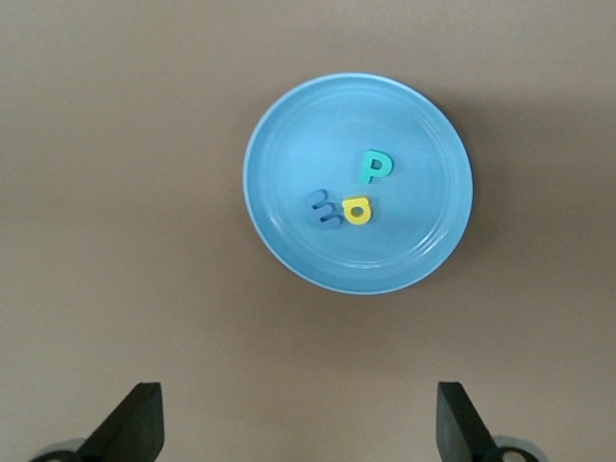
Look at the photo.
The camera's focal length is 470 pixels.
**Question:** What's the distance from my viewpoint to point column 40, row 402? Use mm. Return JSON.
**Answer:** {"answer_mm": 642}

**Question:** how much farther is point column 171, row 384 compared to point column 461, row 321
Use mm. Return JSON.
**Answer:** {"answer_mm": 125}

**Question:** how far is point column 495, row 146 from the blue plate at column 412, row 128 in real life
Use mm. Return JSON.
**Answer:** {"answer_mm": 70}

